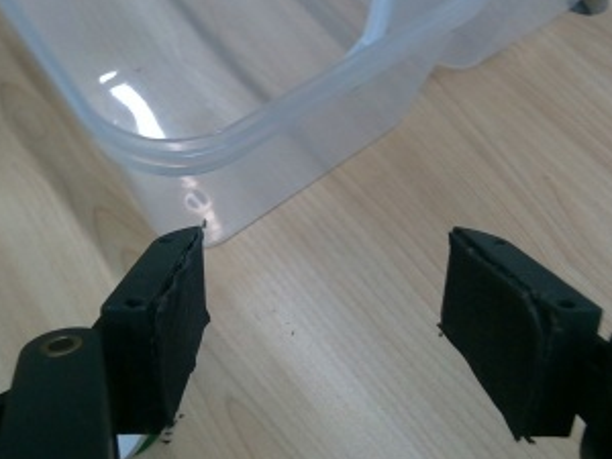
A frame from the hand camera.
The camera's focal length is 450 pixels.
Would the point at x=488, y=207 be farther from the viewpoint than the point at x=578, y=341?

yes

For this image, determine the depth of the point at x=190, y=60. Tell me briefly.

26.9 centimetres.

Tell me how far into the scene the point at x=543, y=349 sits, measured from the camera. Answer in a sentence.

It's roughly 7.1 centimetres from the lens.

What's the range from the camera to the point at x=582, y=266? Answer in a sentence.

It's about 25.7 centimetres away.

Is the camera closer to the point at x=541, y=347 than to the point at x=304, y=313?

yes

